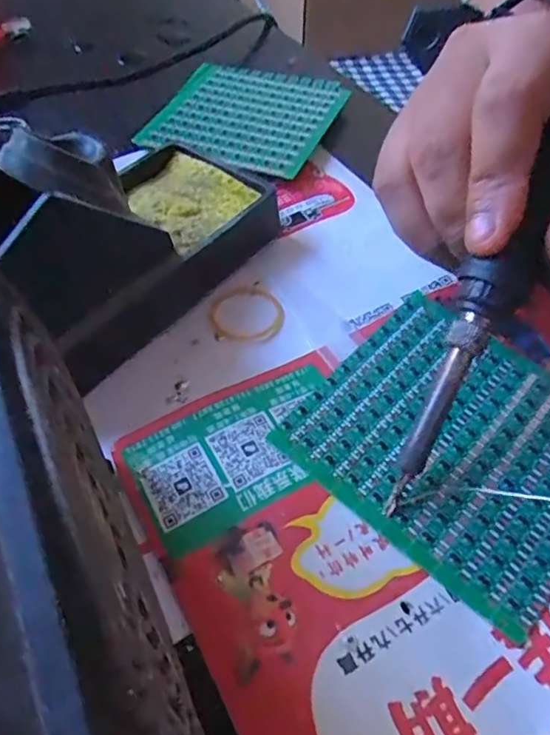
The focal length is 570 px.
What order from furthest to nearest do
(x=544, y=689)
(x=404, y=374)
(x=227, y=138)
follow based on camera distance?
(x=227, y=138) > (x=404, y=374) > (x=544, y=689)

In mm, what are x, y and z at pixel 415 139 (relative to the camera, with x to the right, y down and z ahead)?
(47, -77, 192)

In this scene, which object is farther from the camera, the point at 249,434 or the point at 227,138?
the point at 227,138

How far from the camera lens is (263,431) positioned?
8.08 inches

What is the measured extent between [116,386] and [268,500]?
3.11 inches

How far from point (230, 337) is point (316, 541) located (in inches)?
3.78

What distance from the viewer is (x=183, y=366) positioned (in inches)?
9.10

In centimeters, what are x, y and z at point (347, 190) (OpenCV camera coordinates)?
(3.9, -9.4, 30.3)

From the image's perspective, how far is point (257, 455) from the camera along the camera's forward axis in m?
0.199

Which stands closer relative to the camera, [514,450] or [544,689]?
[544,689]

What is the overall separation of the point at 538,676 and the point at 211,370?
0.490 feet

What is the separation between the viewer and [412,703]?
0.499 ft

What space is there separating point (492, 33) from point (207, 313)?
0.483 ft

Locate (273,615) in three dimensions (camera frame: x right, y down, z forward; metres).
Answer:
(-0.001, 0.075, 0.170)

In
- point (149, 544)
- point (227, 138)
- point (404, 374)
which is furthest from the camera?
point (227, 138)

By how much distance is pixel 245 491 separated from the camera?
192mm

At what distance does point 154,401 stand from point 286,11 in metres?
0.946

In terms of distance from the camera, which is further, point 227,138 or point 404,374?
point 227,138

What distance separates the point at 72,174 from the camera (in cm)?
19.3

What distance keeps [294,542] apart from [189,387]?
0.249 feet

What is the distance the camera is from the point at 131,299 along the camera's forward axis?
22.7 centimetres

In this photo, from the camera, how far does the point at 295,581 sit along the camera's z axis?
0.175 meters

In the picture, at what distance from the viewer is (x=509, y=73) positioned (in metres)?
0.167
